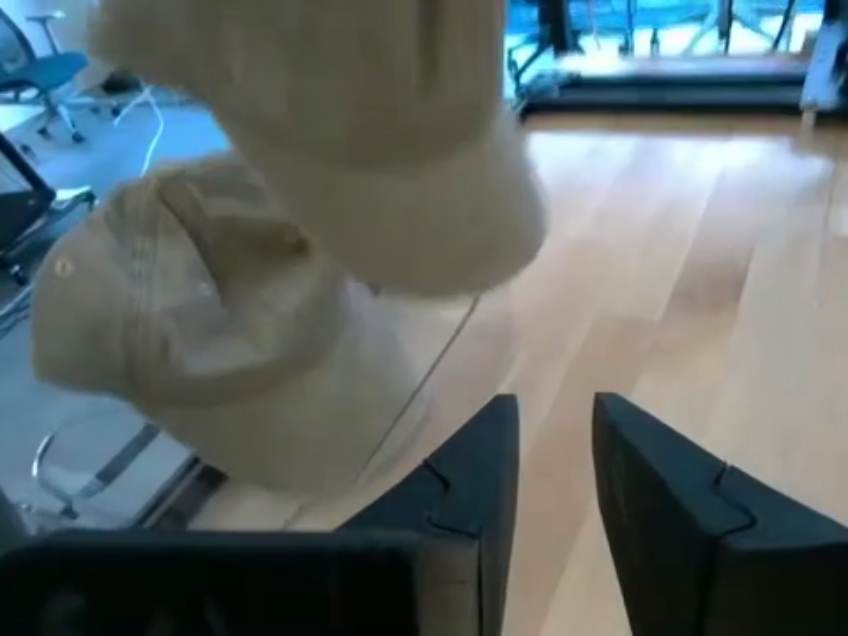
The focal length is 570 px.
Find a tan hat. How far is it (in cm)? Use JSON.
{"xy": [204, 320], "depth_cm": 30.3}
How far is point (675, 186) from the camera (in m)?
0.530
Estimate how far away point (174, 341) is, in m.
0.298
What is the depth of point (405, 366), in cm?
40.8
